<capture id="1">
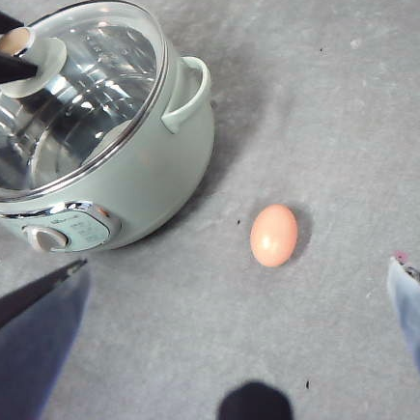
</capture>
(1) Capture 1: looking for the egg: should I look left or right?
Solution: right
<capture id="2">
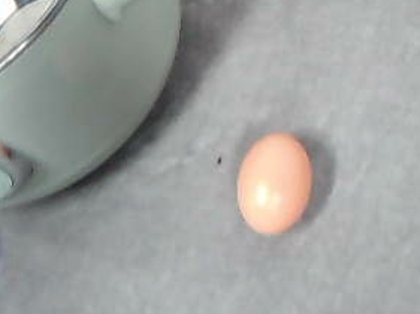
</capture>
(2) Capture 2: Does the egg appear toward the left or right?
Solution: right
